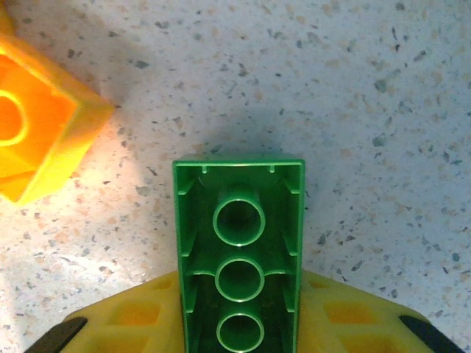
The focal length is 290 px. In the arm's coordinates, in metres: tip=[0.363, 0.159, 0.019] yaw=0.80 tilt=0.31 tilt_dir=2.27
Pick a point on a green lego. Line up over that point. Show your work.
Green lego: pixel (228, 272)
Where the gripper would land: (240, 286)
Gap right in the image ~ -0.003 m
Gap up in the image ~ 0.009 m
Image right, in the arm's axes = (cos(yaw), sin(yaw)) = (cos(0.80), sin(0.80)) = (0.697, 0.717)
Image up, in the arm's axes = (-sin(yaw), cos(yaw)) = (-0.717, 0.697)
Move = gap right * image right + gap up * image up = -0.003 * (0.697, 0.717) + 0.009 * (-0.717, 0.697) = (-0.009, 0.004) m
Target = tip + move = (0.363, 0.159) + (-0.009, 0.004) = (0.354, 0.163) m
Length of the move = sqrt((-0.009)**2 + 0.004**2) = 0.010 m
Lined up to begin with (within 0.02 m)? 0.010 < 0.02, so yes
